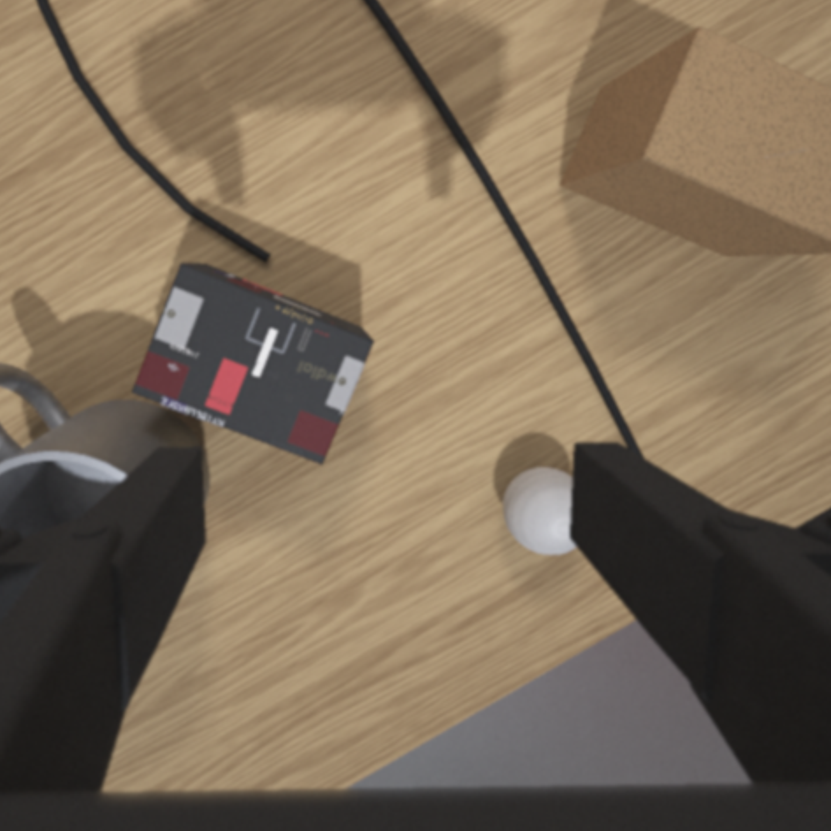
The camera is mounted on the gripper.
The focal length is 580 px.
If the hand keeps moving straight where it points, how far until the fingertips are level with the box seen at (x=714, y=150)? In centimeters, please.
9.6 cm.
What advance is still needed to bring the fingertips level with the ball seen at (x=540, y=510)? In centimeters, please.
12.6 cm.
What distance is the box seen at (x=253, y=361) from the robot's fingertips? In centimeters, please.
11.2 cm.
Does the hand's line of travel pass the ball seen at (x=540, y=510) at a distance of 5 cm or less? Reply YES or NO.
NO.
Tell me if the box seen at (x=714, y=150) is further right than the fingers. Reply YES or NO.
YES.
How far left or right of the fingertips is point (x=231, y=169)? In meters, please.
0.060 m left.
